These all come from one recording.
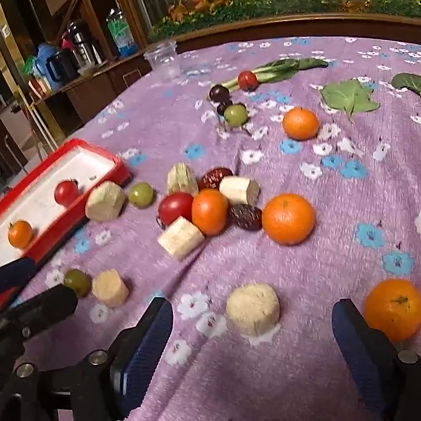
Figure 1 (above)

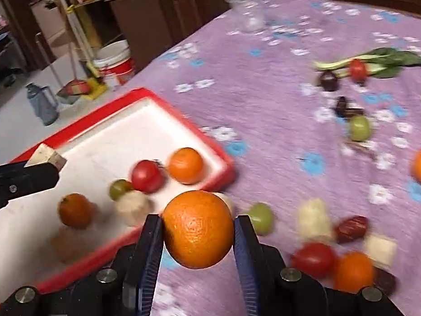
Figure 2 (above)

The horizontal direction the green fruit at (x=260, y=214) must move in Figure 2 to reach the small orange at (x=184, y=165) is left.
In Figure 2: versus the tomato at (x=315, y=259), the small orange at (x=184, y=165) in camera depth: farther
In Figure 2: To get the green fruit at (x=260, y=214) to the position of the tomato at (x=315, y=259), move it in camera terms 3 centimetres to the right, 2 centimetres down and 5 centimetres back.
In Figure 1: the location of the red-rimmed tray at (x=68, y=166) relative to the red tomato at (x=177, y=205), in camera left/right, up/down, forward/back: 24 centimetres to the left, 8 centimetres up and 15 centimetres forward
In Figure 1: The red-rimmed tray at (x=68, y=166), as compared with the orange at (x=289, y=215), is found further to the left in the image.
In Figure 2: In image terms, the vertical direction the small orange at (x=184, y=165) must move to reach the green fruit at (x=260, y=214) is down.
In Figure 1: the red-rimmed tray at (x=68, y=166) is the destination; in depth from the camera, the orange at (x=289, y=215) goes farther
